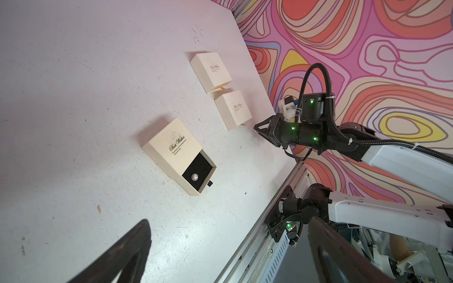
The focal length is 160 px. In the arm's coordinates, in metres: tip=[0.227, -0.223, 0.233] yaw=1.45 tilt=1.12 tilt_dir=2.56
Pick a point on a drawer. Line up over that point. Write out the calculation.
Drawer: at (202, 165)
Spot straight below the gripper: (128, 226)
Gap right in the picture ≈ 0.108 m
Gap up in the picture ≈ 0.107 m
Picture right, in the arm's axes = (cos(yaw), sin(yaw)) = (cos(1.45), sin(1.45)) = (0.121, 0.993)
Picture up, in the arm's axes = (-sin(yaw), cos(yaw)) = (-0.993, 0.121)
Move = gap right × picture right + gap up × picture up = 0.108 × (0.121, 0.993) + 0.107 × (-0.993, 0.121) = (-0.093, 0.120) m
Goal = tip + move = (0.227, -0.223) + (-0.093, 0.120) = (0.134, -0.103) m
Distance to move = √((-0.093)² + 0.120²) = 0.152 m
Lined up before the move (within 0.02 m)? 0.152 ≥ 0.02, so no
